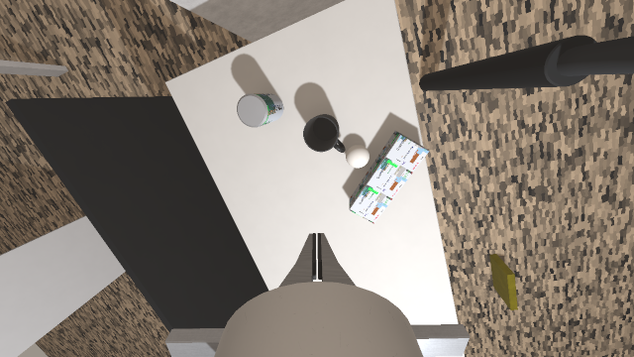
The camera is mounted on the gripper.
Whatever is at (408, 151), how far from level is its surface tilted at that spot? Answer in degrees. roughly 0 degrees
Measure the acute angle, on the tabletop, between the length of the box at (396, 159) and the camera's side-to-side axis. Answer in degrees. roughly 62 degrees
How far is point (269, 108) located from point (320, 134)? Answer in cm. roughly 15 centimeters
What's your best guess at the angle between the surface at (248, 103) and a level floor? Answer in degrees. roughly 0 degrees
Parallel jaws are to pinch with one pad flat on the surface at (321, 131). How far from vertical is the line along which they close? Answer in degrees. roughly 1 degree
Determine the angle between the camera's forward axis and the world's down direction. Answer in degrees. roughly 22 degrees
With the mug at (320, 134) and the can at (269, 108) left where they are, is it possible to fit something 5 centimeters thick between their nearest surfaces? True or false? true
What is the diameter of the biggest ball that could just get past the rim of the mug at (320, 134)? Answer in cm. roughly 7 centimeters
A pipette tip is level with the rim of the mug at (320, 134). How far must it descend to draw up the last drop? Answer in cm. roughly 9 centimeters
